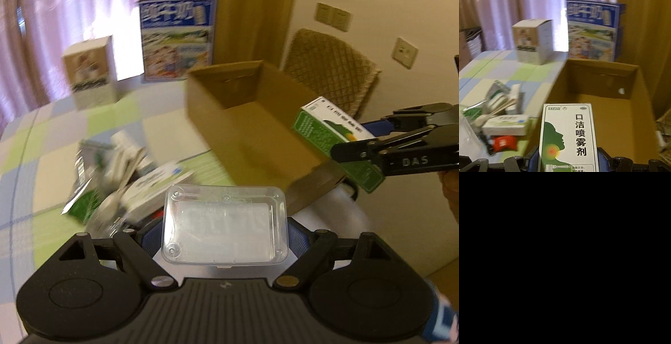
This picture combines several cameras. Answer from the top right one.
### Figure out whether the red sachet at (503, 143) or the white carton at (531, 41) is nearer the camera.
red sachet

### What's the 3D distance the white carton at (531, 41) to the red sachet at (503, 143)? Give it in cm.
43.2

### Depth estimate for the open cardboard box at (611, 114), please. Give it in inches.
17.6

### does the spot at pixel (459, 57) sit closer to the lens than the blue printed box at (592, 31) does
no

